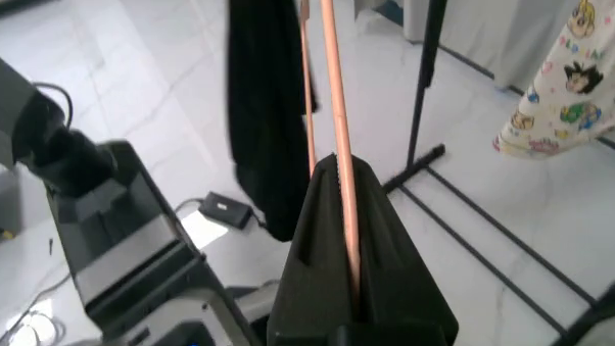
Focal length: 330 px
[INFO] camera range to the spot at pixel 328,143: 152.5 cm
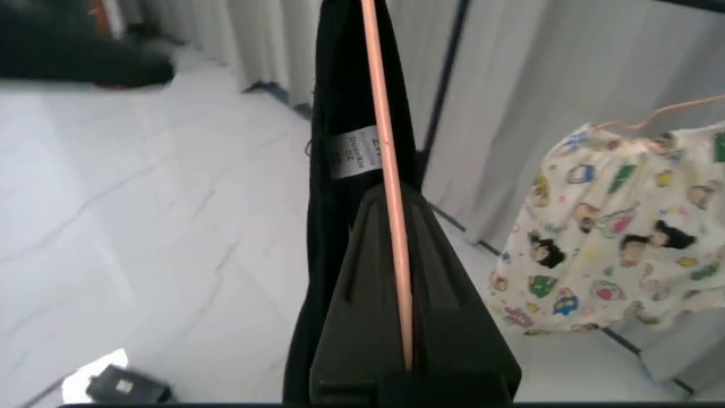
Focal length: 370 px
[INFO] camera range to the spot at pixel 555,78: 111.1 cm
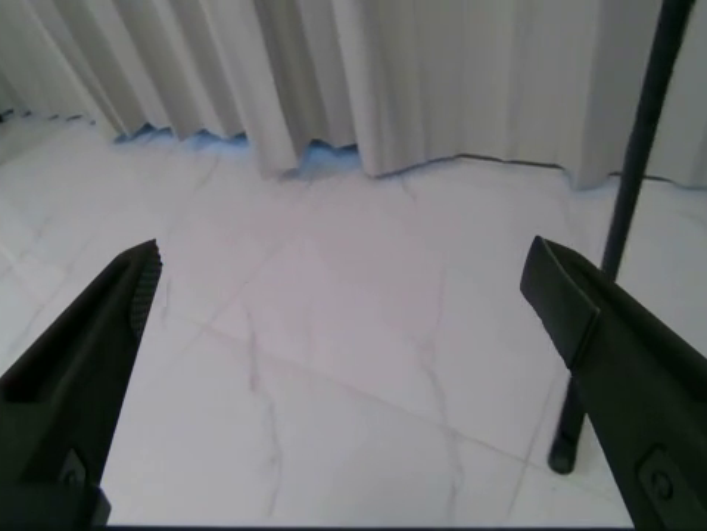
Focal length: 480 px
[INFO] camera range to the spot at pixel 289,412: 98.6 cm
